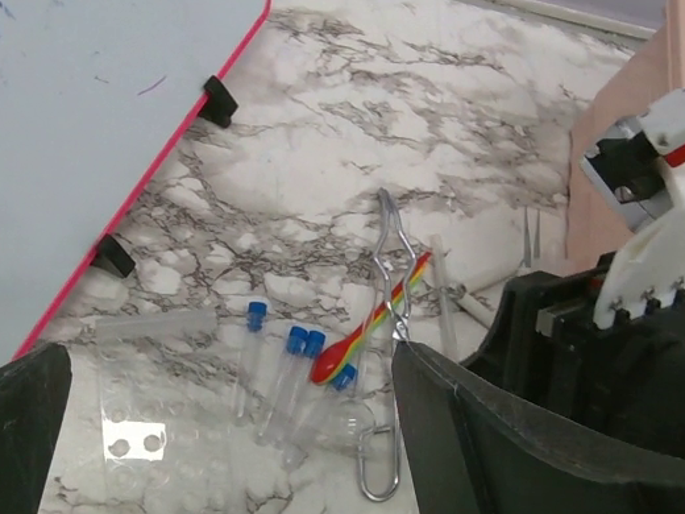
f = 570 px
**Question:** What depth would a depth sensor at the camera report for the spot at pixel <241, 260>? Measure in cm. Leave out the unit.
**Answer:** 41.4

**Question:** how far between the spot at pixel <227, 125> and the spot at pixel <246, 9>
Measure in cm. Leave out the unit.
**Answer:** 9.3

**Question:** Where along the depth axis is the spot at pixel <246, 9>, counting from the camera? Measure in cm. Leave out the unit.
**Answer:** 45.4

**Question:** If I'm looking through this camera, how far away is the spot at pixel <208, 83>? Measure in cm. Leave out the unit.
**Answer:** 42.2

**Question:** The spot at pixel <684, 303> and the spot at pixel <302, 335>: which is further from the camera?
**Answer:** spot at pixel <302, 335>

**Question:** the depth at the spot at pixel <283, 235>? Measure in cm. Leave out the unit.
**Answer:** 43.4

**Question:** What's the distance from my viewpoint to the spot at pixel <227, 125>? Measure in cm. Leave out the unit.
**Answer:** 45.2

